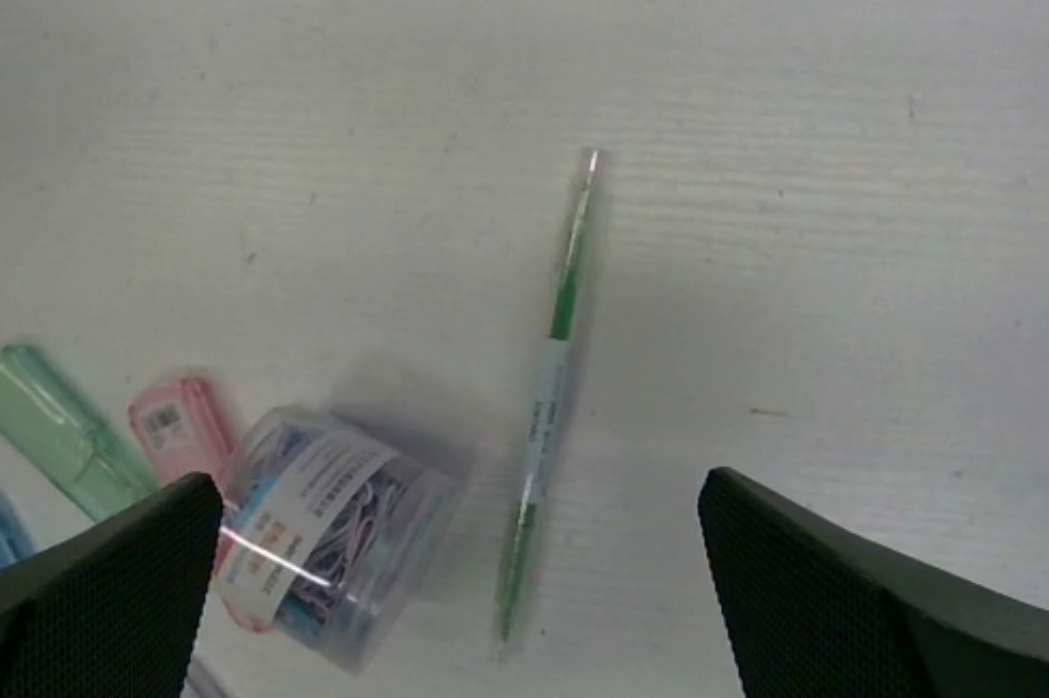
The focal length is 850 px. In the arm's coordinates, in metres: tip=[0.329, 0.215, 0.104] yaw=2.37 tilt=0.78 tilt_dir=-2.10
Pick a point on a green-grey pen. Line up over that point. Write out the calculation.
Green-grey pen: pixel (546, 386)
Where the gripper would land: (540, 394)
Error right in the picture ≈ 0.001 m
Error up in the picture ≈ 0.003 m
Picture right, in the arm's axes = (cos(yaw), sin(yaw)) = (cos(2.37), sin(2.37)) = (-0.717, 0.697)
Picture up, in the arm's axes = (-sin(yaw), cos(yaw)) = (-0.697, -0.717)
Move = error right × picture right + error up × picture up = 0.001 × (-0.717, 0.697) + 0.003 × (-0.697, -0.717) = (-0.003, -0.001) m
Goal = tip + move = (0.329, 0.215) + (-0.003, -0.001) = (0.326, 0.214) m
Distance to move = √((-0.003)² + (-0.001)²) = 0.003 m
Lined up to begin with (within 0.02 m)? 0.003 < 0.02, so yes
